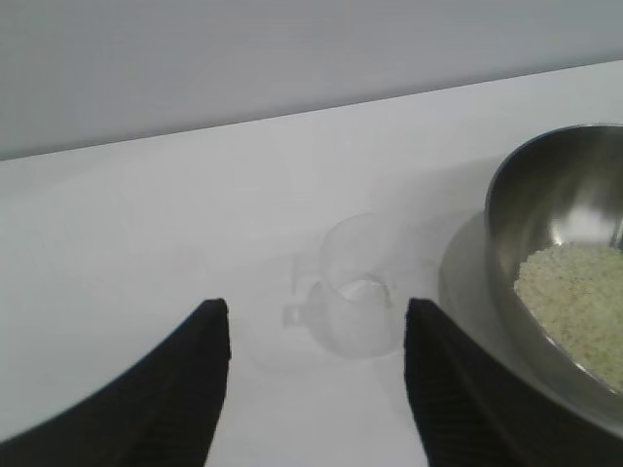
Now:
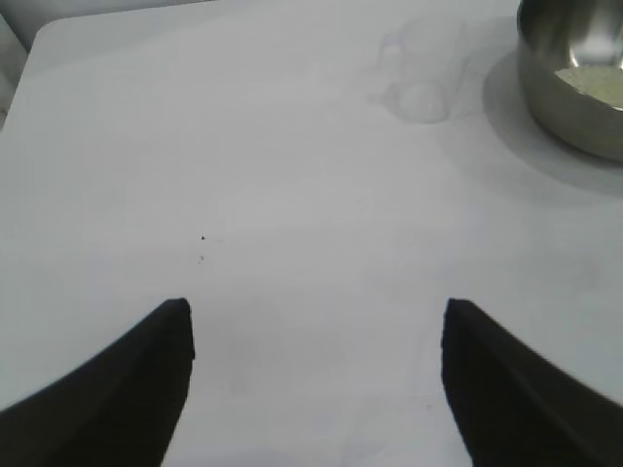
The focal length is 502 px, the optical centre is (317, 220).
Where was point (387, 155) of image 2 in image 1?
[319, 430]
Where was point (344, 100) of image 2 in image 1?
[250, 329]
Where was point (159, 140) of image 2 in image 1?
out of view
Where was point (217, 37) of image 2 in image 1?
[67, 227]
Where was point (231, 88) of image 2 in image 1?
[81, 319]
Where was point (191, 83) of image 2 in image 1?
[20, 315]
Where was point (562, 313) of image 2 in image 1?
out of view
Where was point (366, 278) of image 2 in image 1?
out of view
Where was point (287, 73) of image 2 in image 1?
[168, 285]
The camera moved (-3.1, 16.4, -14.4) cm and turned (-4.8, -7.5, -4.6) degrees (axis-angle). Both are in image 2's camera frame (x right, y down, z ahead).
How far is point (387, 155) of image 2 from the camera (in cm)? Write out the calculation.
Same point in image 1: (319, 430)
Lens distortion: small
Corrected for the turn = (319, 430) rotated by (4.8, 7.5, 4.6) degrees = (369, 385)
Shift in y = 385 - 155 = 230 px
Pixels from centre = 385 - 220 = 165 px
Depth = (focal length × move down - pixels from centre × move ahead) / shift = (502 × 16.4 - 165 × (-14.4)) / 230 = (8232.8 - (-2376)) / 230 = 10608.8 / 230 = 46.1 cm
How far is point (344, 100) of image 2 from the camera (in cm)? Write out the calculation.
Same point in image 1: (250, 329)
Lens distortion: small
Corrected for the turn = (250, 329) rotated by (4.8, 7.5, 4.6) degrees = (310, 282)
Shift in y = 282 - 100 = 182 px
Pixels from centre = 282 - 220 = 62 px
Depth = (focal length × move down - pixels from centre × move ahead) / shift = (502 × 16.4 - 62 × (-14.4)) / 182 = (8232.8 - (-892.8)) / 182 = 9125.6 / 182 = 50.1 cm
